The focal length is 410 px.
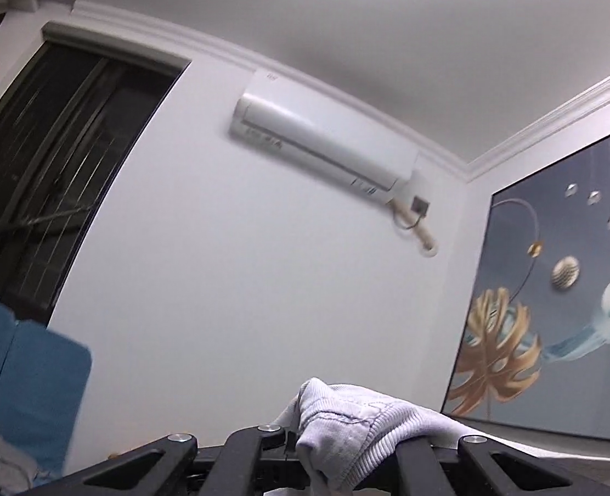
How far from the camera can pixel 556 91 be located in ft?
4.520

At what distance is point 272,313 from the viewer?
66.07 inches

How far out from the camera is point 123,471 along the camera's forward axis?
0.074 meters

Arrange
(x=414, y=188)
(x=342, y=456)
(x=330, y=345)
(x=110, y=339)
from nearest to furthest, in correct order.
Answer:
(x=342, y=456) < (x=110, y=339) < (x=330, y=345) < (x=414, y=188)

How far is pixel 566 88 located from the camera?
4.388ft

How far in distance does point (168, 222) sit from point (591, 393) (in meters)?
1.622

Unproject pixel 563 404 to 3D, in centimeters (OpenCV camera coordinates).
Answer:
(69.8, 39.8, 89.0)

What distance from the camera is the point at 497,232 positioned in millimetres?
1603

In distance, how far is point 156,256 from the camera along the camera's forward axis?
5.312 ft

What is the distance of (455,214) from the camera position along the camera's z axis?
201.3cm

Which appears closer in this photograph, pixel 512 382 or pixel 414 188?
pixel 512 382

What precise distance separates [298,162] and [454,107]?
76.8 cm

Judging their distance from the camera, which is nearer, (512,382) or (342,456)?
(342,456)

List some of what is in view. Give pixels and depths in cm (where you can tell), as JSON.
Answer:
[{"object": "air conditioner", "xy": [323, 149], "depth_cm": 175.3}, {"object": "white garment", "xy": [351, 424]}]

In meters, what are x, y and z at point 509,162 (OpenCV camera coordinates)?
(0.954, -0.434, 1.755)

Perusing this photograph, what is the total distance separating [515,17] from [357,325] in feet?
4.672

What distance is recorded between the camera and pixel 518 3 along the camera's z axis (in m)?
1.104

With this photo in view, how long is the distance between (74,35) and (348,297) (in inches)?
80.23
